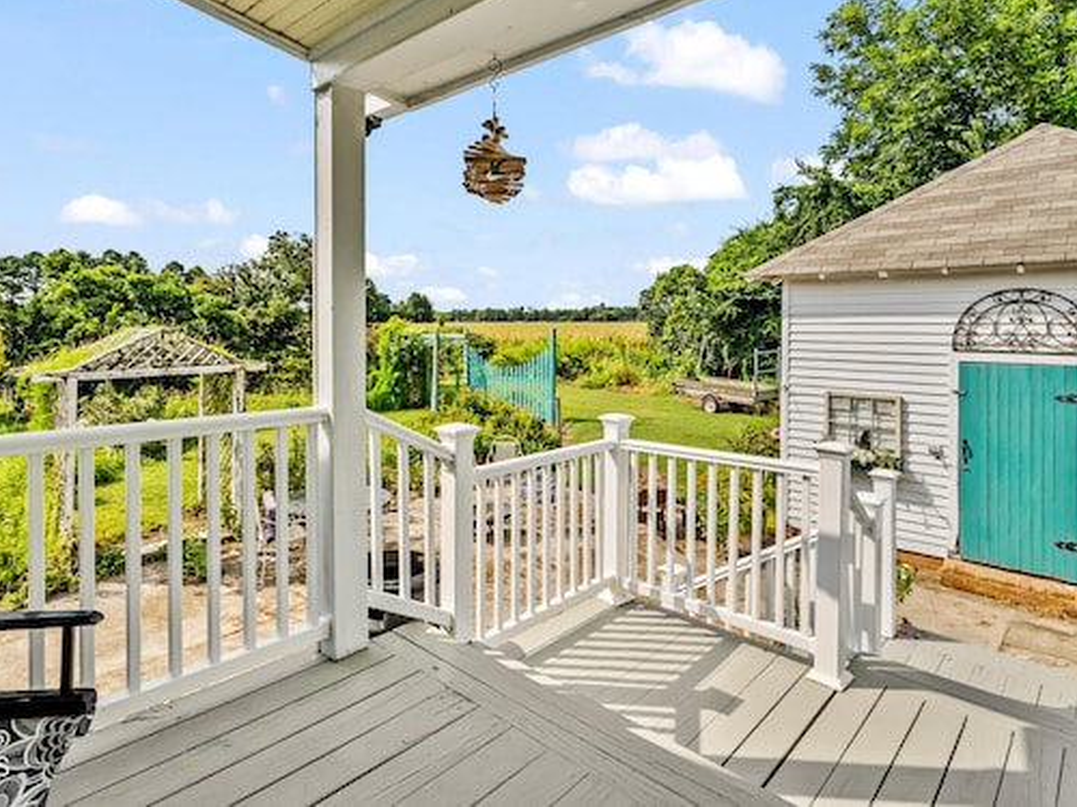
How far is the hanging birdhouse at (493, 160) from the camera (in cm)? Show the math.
Opposite edges: (494, 113), (494, 204)
Actual size ≈ 33.7 cm
Apparent size = 204 - 113 = 91 px
Focal length ≈ 590 px
Distance from the camera = focal length × actual size / apparent size = 590 × 33.7 / 91 = 218.5 cm
